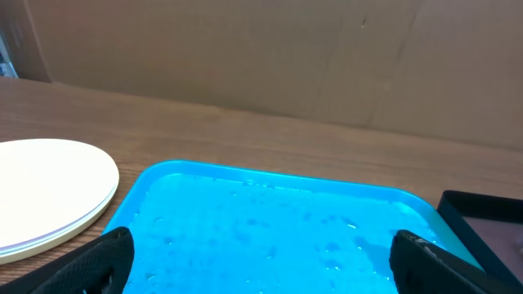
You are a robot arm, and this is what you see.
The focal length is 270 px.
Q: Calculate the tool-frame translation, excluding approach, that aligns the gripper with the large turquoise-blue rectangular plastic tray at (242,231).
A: 23 mm left, 145 mm down
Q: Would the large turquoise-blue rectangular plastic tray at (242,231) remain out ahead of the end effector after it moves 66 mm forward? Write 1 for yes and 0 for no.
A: 1
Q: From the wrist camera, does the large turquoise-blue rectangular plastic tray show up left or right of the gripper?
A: left
